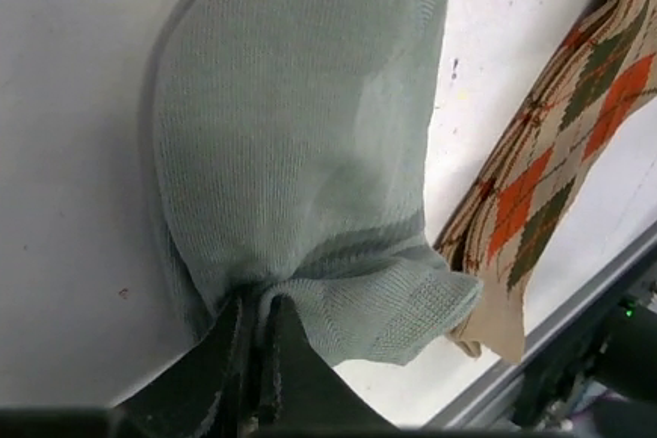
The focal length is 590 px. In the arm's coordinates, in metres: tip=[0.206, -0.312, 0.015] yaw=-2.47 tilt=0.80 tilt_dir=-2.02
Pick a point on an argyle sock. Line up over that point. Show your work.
Argyle sock: at (629, 50)
Where the gripper would land: (243, 290)
Gap right in the picture ≈ 0.175 m
Gap up in the picture ≈ 0.036 m
Picture right, in the arm's axes = (cos(yaw), sin(yaw)) = (cos(-2.47), sin(-2.47)) = (-0.783, -0.622)
Picture up, in the arm's axes = (-sin(yaw), cos(yaw)) = (0.622, -0.783)
Move = gap right * picture right + gap up * picture up = 0.175 * (-0.783, -0.622) + 0.036 * (0.622, -0.783) = (-0.115, -0.137) m
New position = tip + move = (0.206, -0.312) + (-0.115, -0.137) = (0.091, -0.449) m
Length of the move = sqrt((-0.115)^2 + (-0.137)^2) = 0.179 m
Already lined up (within 0.02 m)? 0.179 >= 0.02, so no
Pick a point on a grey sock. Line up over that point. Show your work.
Grey sock: at (299, 62)
Where the gripper would land: (243, 290)
Gap right in the picture ≈ 0.010 m
Gap up in the picture ≈ 0.060 m
Picture right, in the arm's axes = (cos(yaw), sin(yaw)) = (cos(-2.47), sin(-2.47)) = (-0.783, -0.622)
Picture up, in the arm's axes = (-sin(yaw), cos(yaw)) = (0.622, -0.783)
Move = gap right * picture right + gap up * picture up = 0.010 * (-0.783, -0.622) + 0.060 * (0.622, -0.783) = (0.029, -0.053) m
New position = tip + move = (0.206, -0.312) + (0.029, -0.053) = (0.235, -0.365) m
Length of the move = sqrt(0.029^2 + (-0.053)^2) = 0.060 m
Already lined up (within 0.02 m)? 0.060 >= 0.02, so no
